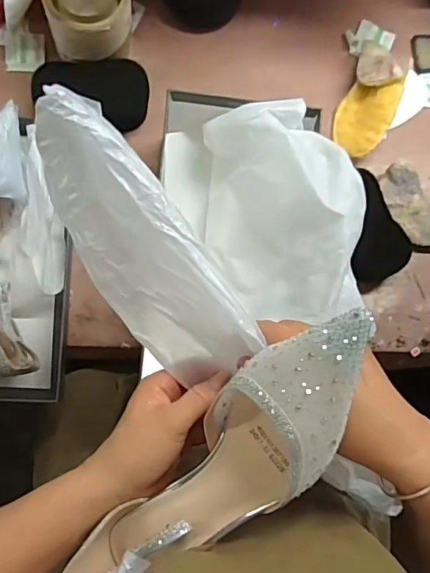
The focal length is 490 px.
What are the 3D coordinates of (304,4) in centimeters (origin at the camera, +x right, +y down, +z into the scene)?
(10.3, -32.6, 64.6)

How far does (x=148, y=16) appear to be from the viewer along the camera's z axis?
62.3cm

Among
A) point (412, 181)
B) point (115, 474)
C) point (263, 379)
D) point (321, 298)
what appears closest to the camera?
point (263, 379)

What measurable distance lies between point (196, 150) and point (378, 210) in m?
0.213

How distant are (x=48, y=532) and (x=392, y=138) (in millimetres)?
571

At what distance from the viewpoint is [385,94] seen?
59.7 cm

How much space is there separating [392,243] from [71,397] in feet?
1.315

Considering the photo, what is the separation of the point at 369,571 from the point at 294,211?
1.025ft

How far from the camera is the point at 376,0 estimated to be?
656mm

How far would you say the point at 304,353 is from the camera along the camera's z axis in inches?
10.65

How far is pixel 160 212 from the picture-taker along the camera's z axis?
1.013 feet

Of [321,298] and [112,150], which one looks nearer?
[112,150]

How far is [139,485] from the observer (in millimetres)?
331

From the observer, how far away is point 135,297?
34.8 centimetres

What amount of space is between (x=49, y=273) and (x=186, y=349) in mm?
238

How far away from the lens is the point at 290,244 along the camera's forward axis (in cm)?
48.8

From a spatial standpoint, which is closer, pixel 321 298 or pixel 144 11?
pixel 321 298

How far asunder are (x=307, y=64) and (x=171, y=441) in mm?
503

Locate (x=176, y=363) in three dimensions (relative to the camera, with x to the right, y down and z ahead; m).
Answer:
(-0.030, 0.060, 0.364)

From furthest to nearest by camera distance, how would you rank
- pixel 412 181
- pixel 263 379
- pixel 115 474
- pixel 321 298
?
pixel 412 181 > pixel 321 298 > pixel 115 474 > pixel 263 379

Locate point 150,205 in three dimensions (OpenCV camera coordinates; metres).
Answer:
(-0.041, -0.047, 0.308)

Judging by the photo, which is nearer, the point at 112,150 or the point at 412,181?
the point at 112,150

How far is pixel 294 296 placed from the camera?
47.7 centimetres
